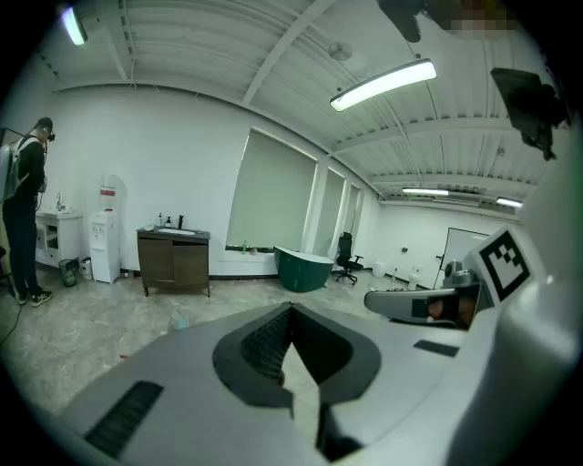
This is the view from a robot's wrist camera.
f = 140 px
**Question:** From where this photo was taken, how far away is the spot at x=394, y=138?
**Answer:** Approx. 154.1 centimeters.

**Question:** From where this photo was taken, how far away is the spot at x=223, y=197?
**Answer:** Approx. 184.5 centimeters.

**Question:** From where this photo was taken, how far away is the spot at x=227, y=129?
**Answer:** Approx. 165.7 centimeters.

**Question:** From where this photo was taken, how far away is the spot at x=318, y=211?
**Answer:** Approx. 285.9 centimeters.

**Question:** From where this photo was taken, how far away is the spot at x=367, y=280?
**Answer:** Approx. 326.9 centimeters.

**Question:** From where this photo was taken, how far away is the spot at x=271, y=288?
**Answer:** Approx. 211.6 centimeters.

